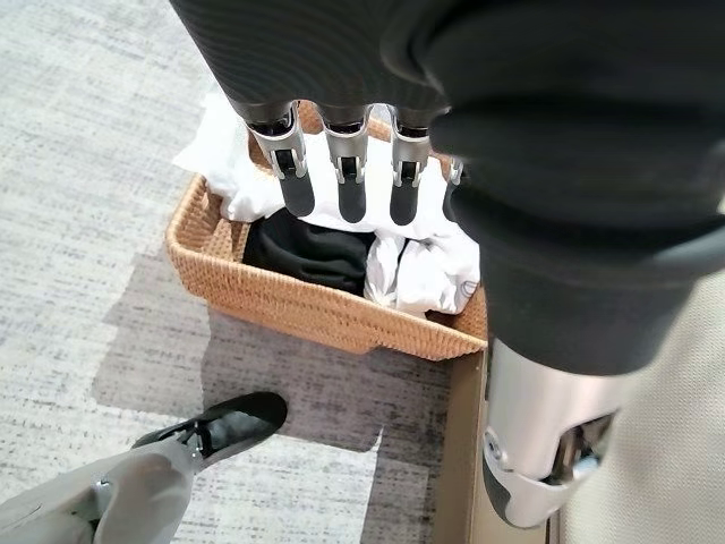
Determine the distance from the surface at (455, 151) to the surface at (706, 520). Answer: Approximately 37.9 cm.
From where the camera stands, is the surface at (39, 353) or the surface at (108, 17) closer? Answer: The surface at (39, 353), by the look of it.
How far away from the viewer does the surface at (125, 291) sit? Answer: Roughly 50.8 cm from the viewpoint.
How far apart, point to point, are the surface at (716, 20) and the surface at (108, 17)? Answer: ~96.4 cm
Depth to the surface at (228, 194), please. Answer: Close to 41.2 cm.
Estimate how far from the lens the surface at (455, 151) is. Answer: It's 6.2 cm away.
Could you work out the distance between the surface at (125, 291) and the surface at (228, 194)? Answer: 23.9 cm
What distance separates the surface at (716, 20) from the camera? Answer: I'd say 3.8 cm.
